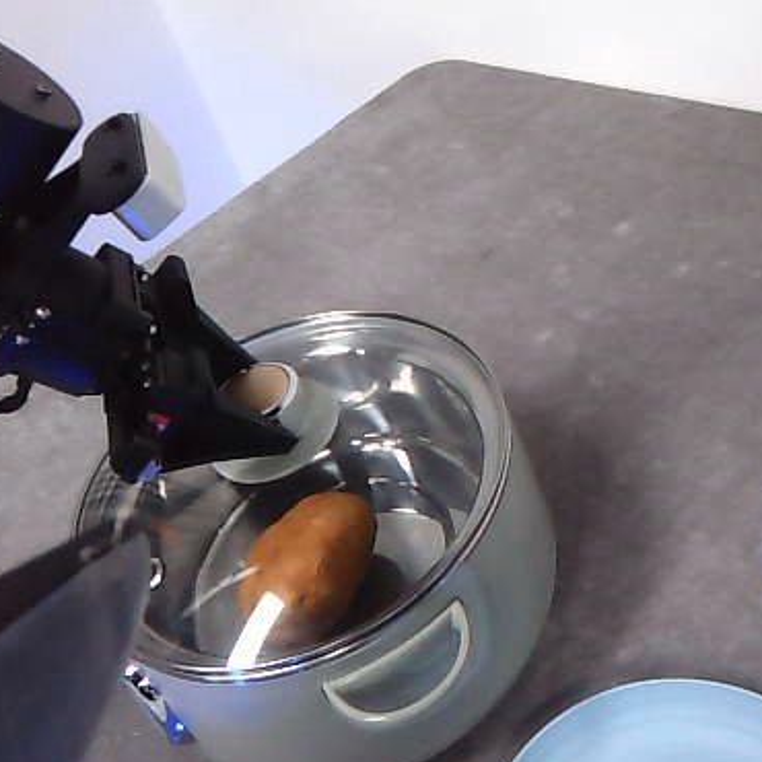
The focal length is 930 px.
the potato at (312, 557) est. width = 6.2 cm.
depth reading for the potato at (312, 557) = 49.2 cm.
